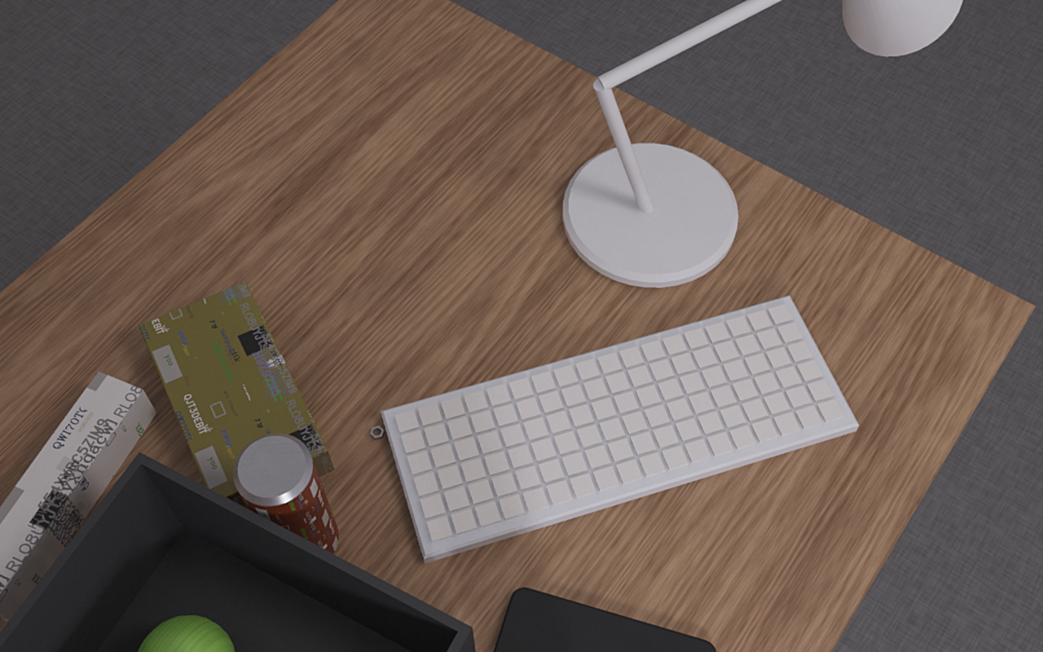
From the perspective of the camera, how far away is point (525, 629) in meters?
0.834

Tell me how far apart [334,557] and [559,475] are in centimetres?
20.9

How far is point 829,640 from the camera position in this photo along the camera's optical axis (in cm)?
83.8

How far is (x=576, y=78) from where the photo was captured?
1131mm

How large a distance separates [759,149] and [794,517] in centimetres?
147.8

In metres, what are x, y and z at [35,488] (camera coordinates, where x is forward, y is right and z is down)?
(0.859, -0.362, 0.121)

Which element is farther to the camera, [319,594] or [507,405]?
[507,405]

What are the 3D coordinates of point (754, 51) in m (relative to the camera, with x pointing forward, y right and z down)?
(2.397, 0.485, -0.569)

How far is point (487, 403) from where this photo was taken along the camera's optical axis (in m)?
0.926

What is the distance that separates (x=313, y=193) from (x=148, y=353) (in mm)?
209

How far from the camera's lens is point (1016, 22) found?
2439 millimetres

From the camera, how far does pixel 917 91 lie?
2.336m

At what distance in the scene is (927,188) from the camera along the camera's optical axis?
7.234 feet

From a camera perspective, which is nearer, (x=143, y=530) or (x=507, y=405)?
(x=143, y=530)

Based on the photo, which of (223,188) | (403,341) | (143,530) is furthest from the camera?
(223,188)

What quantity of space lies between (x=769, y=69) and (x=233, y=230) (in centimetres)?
160.2

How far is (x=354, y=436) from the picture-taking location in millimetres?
926
